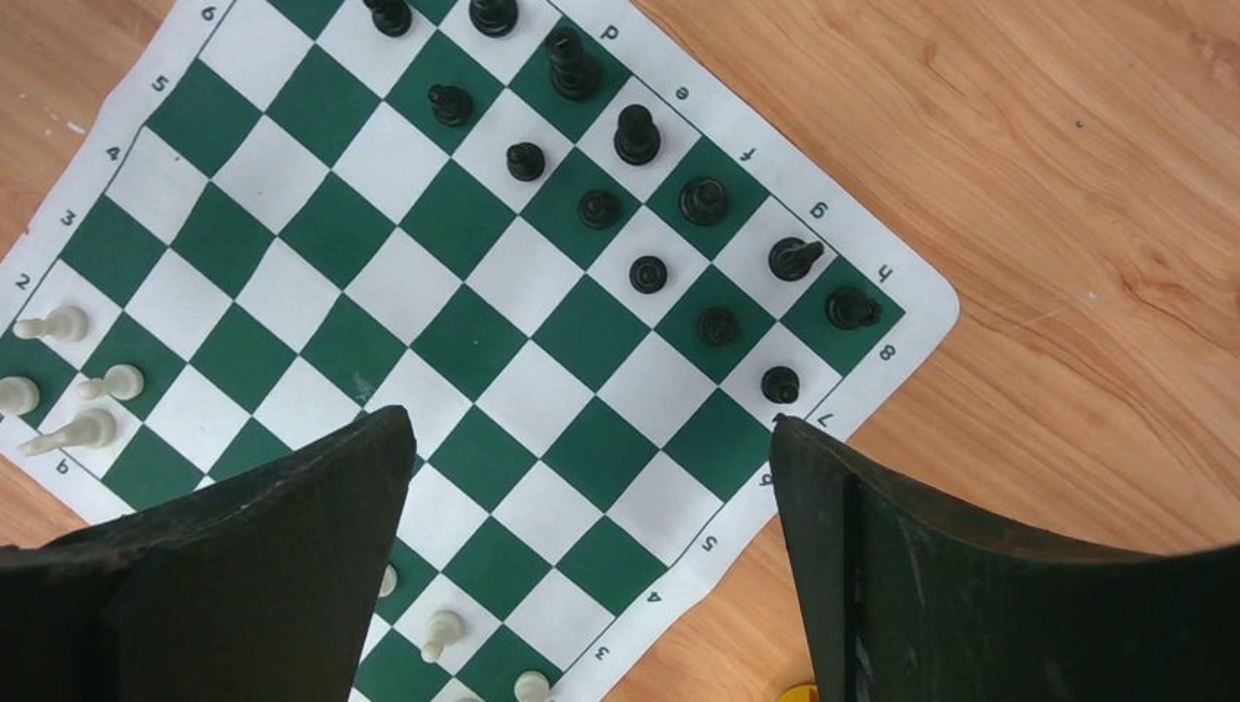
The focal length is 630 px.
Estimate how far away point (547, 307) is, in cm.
26.7
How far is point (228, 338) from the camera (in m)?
0.278
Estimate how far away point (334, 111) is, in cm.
26.3
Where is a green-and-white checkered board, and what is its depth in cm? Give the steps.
Position in the image: (307, 256)
Edges: (133, 72), (719, 574)
Apparent size = sqrt((719 - 133)^2 + (574 - 72)^2) = 772 px
Real size: about 33.3 cm
Depth = focal length * real size / apparent size = 630 * 33.3 / 772 = 27.2 cm
